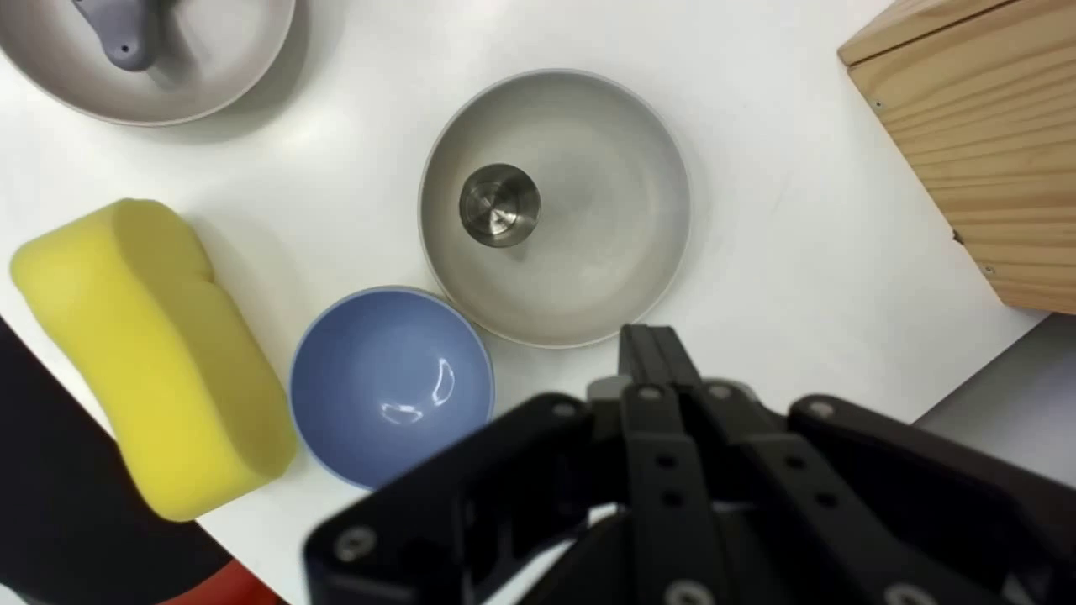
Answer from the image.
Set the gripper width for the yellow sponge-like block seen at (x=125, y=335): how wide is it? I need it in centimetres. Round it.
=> I'd say 12 cm.
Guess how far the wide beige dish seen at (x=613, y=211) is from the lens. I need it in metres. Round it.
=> It's about 0.54 m away.
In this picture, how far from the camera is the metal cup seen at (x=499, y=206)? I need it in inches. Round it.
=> Roughly 18 in.
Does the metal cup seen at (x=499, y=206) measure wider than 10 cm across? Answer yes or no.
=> No
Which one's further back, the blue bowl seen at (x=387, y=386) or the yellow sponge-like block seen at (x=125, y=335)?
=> The more distant is the blue bowl.
